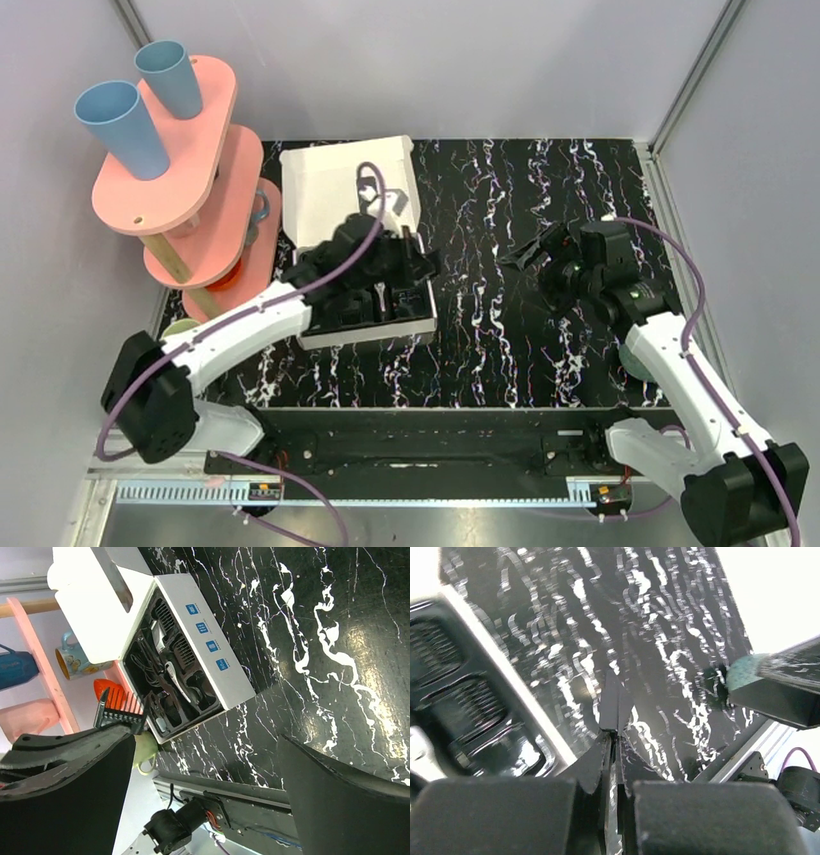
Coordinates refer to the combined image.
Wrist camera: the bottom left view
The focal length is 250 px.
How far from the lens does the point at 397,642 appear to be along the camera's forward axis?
0.21 meters

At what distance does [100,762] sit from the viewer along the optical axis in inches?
3.97

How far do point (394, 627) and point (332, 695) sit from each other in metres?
0.09

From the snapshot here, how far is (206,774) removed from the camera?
0.57 meters

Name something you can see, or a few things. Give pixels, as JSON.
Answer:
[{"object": "small black comb", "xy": [118, 710]}]

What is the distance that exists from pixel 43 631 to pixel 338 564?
81.5 cm

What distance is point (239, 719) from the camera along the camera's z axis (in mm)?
409

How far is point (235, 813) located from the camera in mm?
529

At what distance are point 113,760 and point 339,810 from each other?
93 mm

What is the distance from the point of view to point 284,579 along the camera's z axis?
26.7cm

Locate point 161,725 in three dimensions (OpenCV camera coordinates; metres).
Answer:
(-0.097, 0.044, 0.524)

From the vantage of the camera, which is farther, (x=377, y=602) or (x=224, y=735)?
(x=224, y=735)

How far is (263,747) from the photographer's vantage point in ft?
1.29

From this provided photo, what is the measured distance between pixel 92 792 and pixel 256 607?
0.920 ft

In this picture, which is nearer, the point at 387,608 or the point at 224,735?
the point at 387,608

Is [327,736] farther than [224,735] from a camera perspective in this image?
No

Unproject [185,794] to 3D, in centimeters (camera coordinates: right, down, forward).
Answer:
(-6.0, 24.5, 68.0)

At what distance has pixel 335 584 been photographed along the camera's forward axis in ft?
0.76
